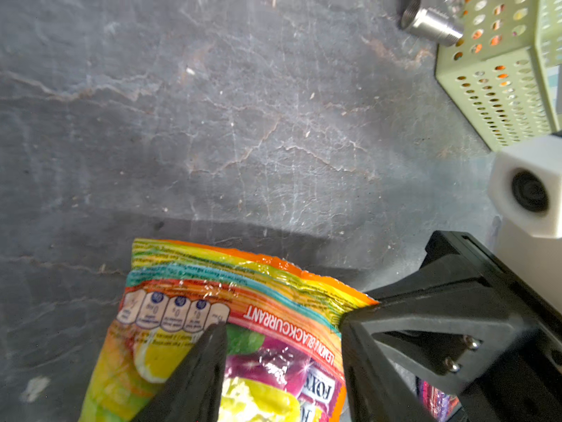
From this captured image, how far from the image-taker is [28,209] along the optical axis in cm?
8.1

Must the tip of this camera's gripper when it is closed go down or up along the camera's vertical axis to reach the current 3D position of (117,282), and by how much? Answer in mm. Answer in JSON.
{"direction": "up", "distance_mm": 20}

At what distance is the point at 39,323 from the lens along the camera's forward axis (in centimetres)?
8.4

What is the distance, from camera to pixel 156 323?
0.093 metres

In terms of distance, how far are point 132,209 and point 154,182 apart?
0.045ft

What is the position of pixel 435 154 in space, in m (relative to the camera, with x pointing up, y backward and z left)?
(0.063, -0.276, -0.181)

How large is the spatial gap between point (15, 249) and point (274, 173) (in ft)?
0.364

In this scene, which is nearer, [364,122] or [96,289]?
[96,289]

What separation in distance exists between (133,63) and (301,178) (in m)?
0.102

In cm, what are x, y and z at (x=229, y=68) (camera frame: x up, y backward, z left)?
(7.0, -12.1, 2.7)

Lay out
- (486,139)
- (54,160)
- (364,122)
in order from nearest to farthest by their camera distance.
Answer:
(54,160) → (364,122) → (486,139)

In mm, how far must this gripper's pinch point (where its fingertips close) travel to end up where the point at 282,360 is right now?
22

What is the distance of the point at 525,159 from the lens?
0.100 metres

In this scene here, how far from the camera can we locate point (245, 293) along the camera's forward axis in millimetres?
105

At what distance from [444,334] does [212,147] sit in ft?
0.503

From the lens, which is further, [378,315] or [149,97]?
[378,315]

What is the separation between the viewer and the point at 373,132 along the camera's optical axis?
0.199 meters

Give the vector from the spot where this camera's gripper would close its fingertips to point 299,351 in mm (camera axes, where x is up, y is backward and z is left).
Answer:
(-15, -18, -9)

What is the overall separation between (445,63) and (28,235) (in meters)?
0.357

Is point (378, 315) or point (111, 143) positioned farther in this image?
point (378, 315)

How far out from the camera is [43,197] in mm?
83

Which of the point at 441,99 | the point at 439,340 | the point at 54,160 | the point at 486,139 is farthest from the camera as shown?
the point at 486,139

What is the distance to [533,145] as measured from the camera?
0.104 meters

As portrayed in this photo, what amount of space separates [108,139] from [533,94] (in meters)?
0.387

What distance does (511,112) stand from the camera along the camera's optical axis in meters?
0.289

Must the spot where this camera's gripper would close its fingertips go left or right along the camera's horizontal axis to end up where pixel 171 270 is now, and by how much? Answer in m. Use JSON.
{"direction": "left", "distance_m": 0.045}

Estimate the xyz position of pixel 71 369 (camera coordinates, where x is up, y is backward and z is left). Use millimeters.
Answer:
(-56, -90, 79)
